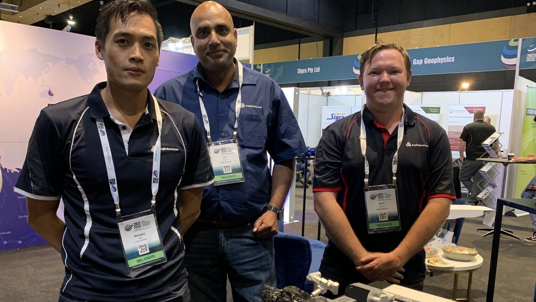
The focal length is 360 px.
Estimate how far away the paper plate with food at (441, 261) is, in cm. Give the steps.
Edge pixels: (425, 260), (454, 264)
Actual span ≈ 21.9 cm
Apparent span = √((454 - 425)² + (264 - 260)²) = 29 px
Distance from the camera = focal length × actual span / apparent span = 360 × 21.9 / 29 = 271.9 cm
